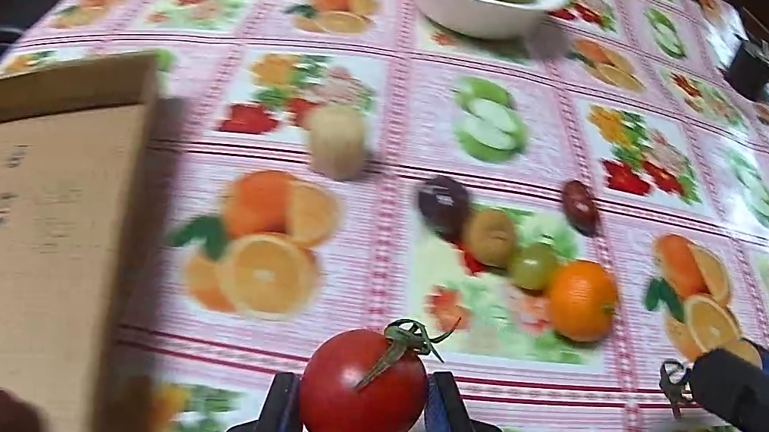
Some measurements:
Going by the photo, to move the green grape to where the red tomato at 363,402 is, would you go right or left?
left

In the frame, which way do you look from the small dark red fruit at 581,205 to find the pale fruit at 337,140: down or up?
up

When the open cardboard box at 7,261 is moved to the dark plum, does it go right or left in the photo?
right

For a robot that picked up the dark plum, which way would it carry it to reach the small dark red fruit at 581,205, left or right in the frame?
right

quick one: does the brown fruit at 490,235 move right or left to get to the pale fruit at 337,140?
left

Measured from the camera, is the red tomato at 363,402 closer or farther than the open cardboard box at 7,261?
closer

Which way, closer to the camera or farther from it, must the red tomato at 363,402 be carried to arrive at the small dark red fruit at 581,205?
farther

